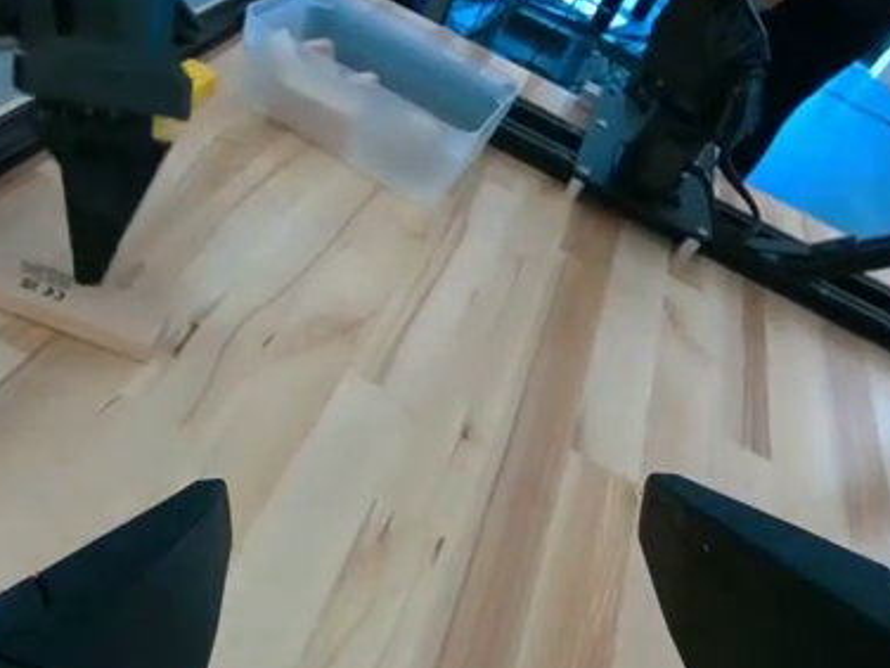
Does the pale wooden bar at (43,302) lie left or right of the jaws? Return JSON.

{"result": "left"}

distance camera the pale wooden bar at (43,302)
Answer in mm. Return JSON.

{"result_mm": 375}

